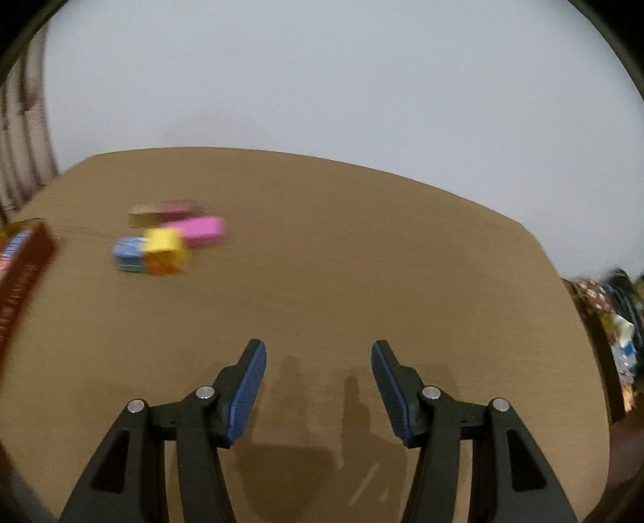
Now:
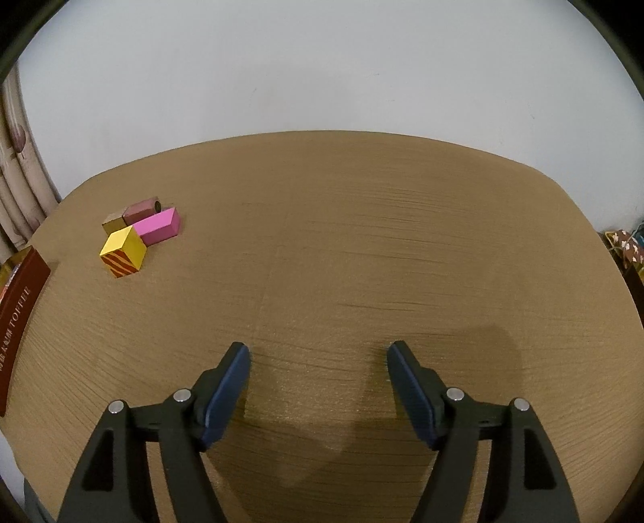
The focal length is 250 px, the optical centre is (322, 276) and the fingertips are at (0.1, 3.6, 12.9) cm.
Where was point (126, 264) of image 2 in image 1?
[165, 264]
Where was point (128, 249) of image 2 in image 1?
[173, 251]
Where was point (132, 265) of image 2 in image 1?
[172, 267]
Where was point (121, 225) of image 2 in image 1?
[156, 220]
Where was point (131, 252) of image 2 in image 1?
[175, 254]
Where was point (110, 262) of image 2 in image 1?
[148, 259]
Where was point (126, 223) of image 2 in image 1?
[163, 219]
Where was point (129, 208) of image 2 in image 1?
[166, 205]
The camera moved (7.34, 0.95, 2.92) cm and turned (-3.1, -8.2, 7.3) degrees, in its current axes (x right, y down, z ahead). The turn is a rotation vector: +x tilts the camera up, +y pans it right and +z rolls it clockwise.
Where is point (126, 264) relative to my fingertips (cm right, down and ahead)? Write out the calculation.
Match in image 1: (165, 264)
Lens distortion: too large to triangulate
Depth ≈ 17.2 cm
Right of the camera ≈ -17.5 cm
Down from the camera ≈ -1.1 cm
Offset = (right, down, depth) - fingertips = (-17.5, -1.1, 17.2) - (0.1, 3.6, 12.9) = (-17.6, -4.7, 4.3) cm
Between the fingers? no
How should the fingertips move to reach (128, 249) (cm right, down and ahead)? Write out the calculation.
Match in image 1: (173, 251)
Lens distortion: too large to triangulate
Depth ≈ 16.8 cm
Right of the camera ≈ -16.9 cm
Down from the camera ≈ -2.3 cm
Offset = (right, down, depth) - fingertips = (-16.9, -2.3, 16.8) - (0.1, 3.6, 12.9) = (-17.0, -5.9, 3.9) cm
Between the fingers? no
